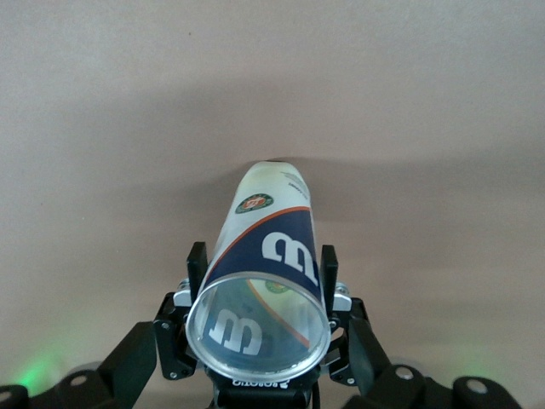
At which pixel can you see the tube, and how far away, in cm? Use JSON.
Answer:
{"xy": [271, 256], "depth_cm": 16.4}

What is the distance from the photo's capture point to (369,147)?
1.069 ft

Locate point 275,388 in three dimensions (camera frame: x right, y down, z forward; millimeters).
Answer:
(1, 101, 181)

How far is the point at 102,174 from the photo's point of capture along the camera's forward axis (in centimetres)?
37.6

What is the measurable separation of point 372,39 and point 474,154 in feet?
0.482

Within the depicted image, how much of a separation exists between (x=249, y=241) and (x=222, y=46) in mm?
210

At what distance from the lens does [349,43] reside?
28.8cm

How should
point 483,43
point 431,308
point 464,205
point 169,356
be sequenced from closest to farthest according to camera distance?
point 169,356, point 483,43, point 464,205, point 431,308

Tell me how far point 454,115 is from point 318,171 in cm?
13.6

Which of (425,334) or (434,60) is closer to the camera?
(434,60)

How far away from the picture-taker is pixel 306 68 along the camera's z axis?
301 mm

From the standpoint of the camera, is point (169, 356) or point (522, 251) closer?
point (169, 356)

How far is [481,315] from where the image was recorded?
39.8 centimetres

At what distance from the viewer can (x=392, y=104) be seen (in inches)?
11.99

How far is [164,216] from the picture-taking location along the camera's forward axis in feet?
1.287

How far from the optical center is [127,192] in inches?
15.13

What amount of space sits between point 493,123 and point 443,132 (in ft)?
0.142

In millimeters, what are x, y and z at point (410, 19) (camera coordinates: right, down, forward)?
(114, -156, 273)
